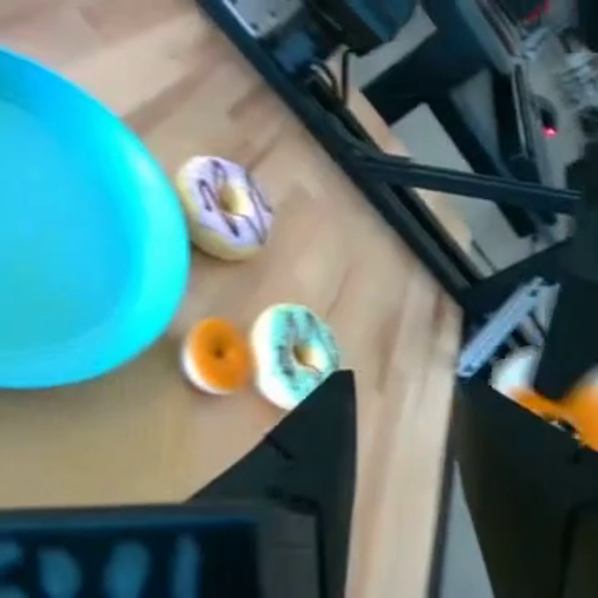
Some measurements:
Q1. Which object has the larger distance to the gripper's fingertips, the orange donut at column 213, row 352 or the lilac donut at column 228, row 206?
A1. The lilac donut.

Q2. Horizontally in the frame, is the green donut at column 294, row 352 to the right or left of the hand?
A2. Left.

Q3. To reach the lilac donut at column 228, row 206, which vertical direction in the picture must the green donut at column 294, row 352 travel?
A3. Up.

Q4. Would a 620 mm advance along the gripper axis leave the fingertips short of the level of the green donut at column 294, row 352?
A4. No.

